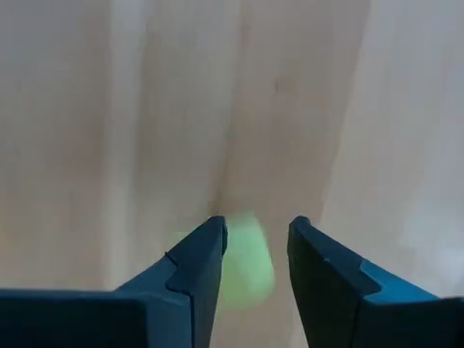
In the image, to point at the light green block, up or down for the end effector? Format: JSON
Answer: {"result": "down"}
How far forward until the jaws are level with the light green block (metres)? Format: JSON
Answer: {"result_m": 0.027}
